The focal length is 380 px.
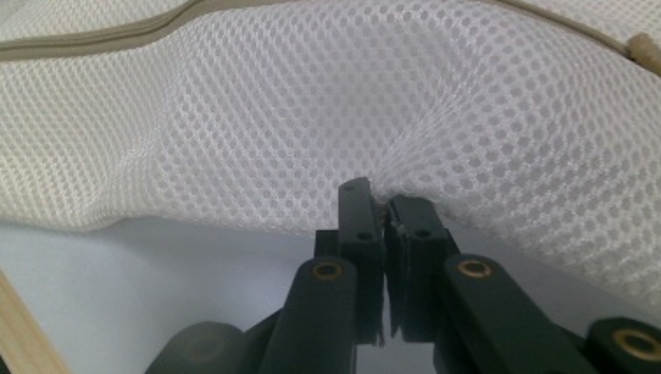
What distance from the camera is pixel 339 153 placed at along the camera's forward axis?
0.122 metres

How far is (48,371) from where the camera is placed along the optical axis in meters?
0.158

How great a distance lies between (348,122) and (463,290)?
0.236 feet

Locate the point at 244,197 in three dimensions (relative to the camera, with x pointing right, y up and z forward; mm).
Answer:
(-29, -4, 130)

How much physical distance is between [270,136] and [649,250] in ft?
0.359

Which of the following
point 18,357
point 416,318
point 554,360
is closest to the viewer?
point 554,360

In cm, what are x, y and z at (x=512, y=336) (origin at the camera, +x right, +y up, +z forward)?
(2.6, -2.1, 5.4)

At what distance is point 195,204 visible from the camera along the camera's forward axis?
137mm

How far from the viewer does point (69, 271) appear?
176mm

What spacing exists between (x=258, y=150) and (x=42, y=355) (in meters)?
0.129

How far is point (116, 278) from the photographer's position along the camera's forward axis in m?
0.171

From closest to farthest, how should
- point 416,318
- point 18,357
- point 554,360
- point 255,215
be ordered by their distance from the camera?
point 554,360 < point 416,318 < point 255,215 < point 18,357

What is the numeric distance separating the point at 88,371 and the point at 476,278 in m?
0.161

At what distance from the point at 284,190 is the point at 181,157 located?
44 millimetres

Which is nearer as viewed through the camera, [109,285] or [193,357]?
[193,357]

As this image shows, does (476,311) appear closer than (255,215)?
Yes

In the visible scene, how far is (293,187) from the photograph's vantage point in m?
0.124

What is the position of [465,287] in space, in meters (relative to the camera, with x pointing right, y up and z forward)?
(0.023, -0.017, 0.064)

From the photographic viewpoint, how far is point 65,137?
0.180 meters

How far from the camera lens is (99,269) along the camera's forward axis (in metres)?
0.174

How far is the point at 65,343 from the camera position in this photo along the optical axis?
0.162 metres

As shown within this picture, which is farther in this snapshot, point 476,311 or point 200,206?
point 200,206
